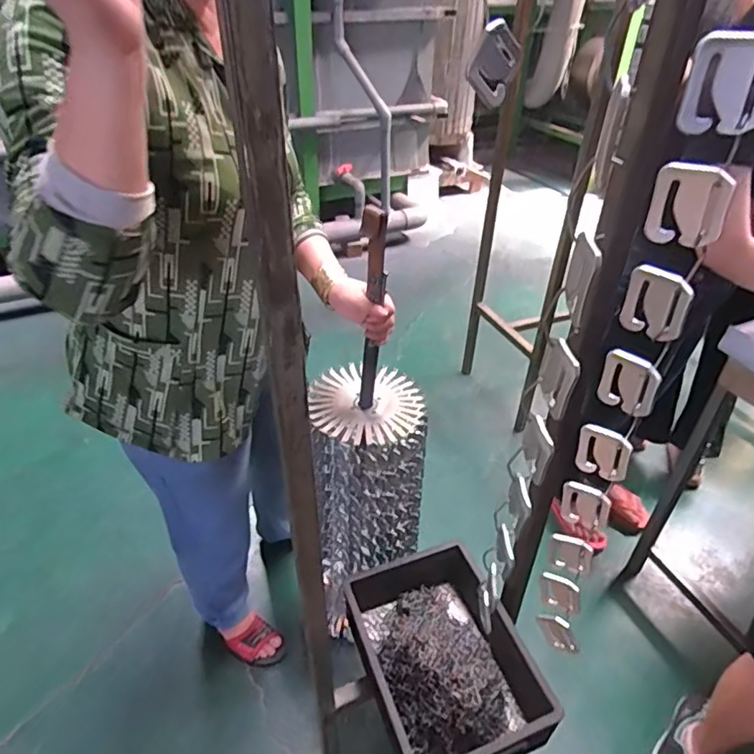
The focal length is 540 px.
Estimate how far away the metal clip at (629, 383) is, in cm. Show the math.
Edge pixels: (601, 374), (656, 393)
Real size ≈ 3.7 cm
Size in the image = √((656 − 601)² + (393 − 374)²) = 58 px
Depth = focal length × real size / size in the image = 540 × 3.7 / 58 = 34.4 cm
